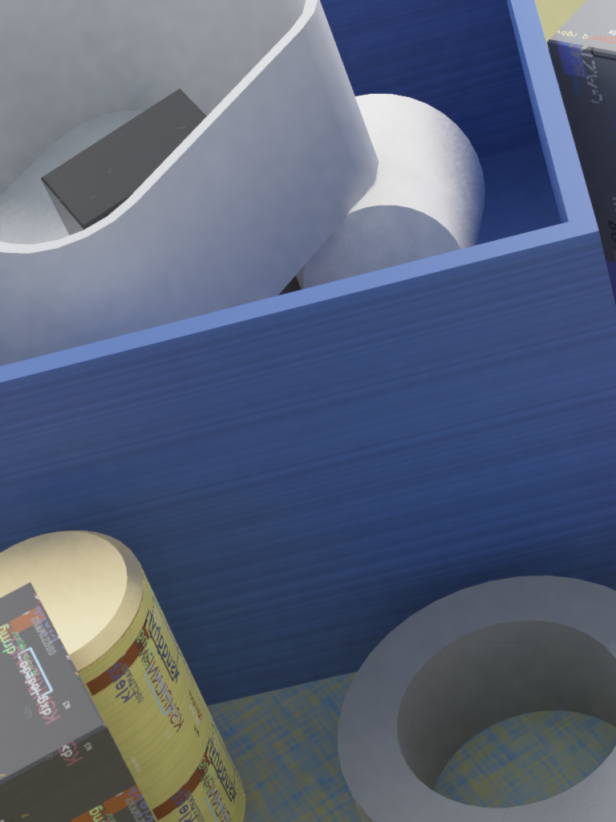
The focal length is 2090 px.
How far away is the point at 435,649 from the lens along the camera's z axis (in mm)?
699

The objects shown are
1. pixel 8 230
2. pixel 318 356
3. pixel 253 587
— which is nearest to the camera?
pixel 318 356

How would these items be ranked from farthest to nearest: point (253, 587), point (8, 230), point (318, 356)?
point (8, 230) → point (253, 587) → point (318, 356)

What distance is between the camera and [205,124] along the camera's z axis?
0.71 m

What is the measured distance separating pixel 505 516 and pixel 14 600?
0.652ft

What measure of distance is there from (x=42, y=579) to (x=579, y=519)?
0.617 feet

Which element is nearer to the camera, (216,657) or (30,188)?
(216,657)

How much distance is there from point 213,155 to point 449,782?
22.9cm

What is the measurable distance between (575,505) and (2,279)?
210 millimetres

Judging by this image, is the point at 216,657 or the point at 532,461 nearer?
the point at 532,461

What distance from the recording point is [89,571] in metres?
0.66

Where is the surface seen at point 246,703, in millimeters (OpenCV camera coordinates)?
(-23, 108, 770)

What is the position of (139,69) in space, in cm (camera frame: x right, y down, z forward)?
(-6.9, -14.0, 85.9)

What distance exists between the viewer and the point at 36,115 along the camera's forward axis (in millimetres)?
872

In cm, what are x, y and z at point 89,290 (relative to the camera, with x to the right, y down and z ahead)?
(-7.3, -4.0, 69.4)

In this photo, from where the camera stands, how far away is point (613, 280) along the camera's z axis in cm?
80.2

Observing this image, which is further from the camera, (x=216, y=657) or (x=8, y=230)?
(x=8, y=230)

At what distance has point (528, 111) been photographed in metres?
0.96

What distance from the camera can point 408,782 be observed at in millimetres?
662

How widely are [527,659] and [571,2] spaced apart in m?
1.73

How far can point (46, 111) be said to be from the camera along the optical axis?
875 millimetres

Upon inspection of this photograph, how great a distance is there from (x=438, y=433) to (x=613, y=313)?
0.07 metres

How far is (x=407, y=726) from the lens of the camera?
693 millimetres
